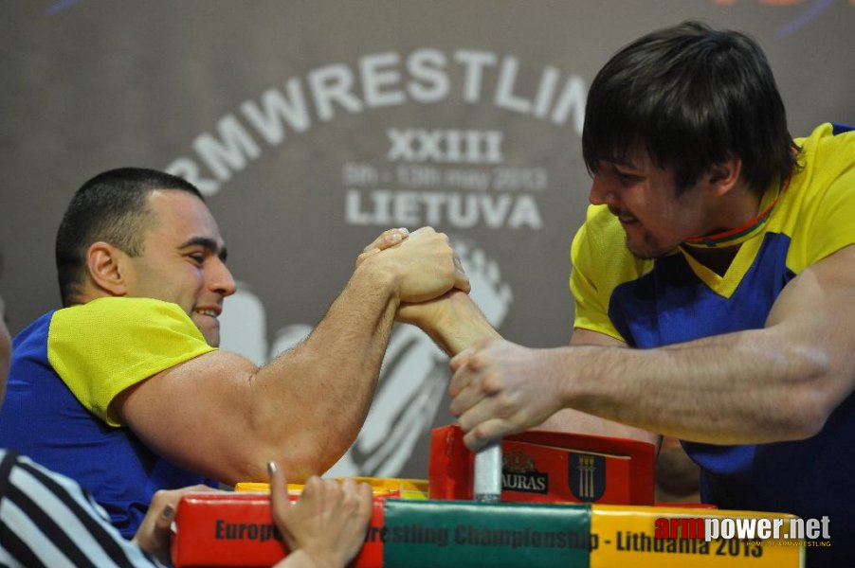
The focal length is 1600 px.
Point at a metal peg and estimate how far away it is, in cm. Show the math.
Position in the image: (488, 472)
Endpoints: (485, 501), (491, 442)
Apparent span = √((491 − 485)² + (501 − 442)²) = 59 px
Physical span ≈ 7.0 cm
Depth = focal length × physical span ÷ apparent span = 1600 × 7.0 ÷ 59 = 189.8 cm
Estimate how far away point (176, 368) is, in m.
2.352
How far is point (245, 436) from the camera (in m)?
2.311
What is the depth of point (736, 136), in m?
2.302
